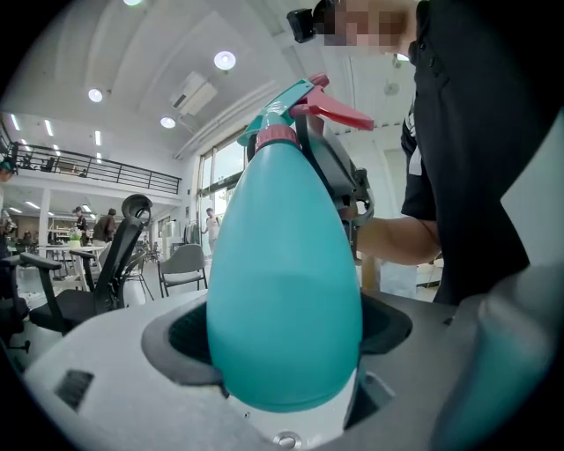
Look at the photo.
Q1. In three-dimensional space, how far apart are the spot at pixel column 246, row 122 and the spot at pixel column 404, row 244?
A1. 4011mm

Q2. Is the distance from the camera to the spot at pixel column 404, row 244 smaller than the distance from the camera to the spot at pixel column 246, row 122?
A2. yep

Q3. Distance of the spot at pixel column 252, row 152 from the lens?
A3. 113mm

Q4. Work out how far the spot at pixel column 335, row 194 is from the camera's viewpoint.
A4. 118mm

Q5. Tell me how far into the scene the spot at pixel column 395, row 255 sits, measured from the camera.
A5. 222mm

